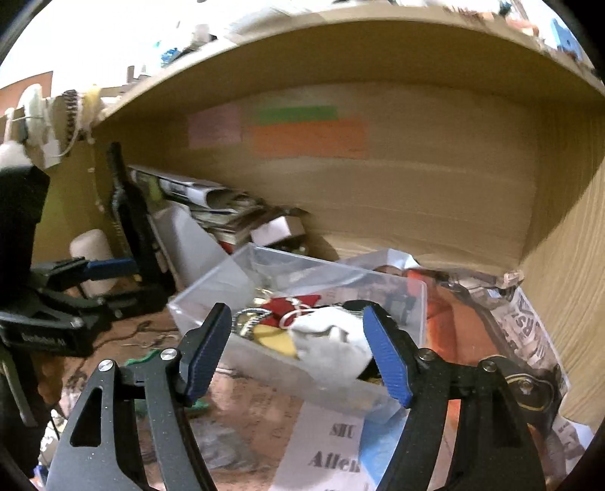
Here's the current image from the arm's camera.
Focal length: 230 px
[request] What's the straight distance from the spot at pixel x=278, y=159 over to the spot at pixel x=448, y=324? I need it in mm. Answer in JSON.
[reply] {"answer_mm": 389}
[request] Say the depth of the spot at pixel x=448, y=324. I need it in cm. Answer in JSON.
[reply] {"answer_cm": 26.7}
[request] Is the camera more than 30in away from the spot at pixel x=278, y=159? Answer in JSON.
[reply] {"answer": false}
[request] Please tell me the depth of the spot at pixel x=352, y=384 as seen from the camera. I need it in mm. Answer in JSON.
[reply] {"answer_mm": 149}
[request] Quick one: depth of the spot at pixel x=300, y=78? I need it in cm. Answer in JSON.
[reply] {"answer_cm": 26.8}
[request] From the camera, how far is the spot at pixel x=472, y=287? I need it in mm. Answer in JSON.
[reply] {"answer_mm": 341}
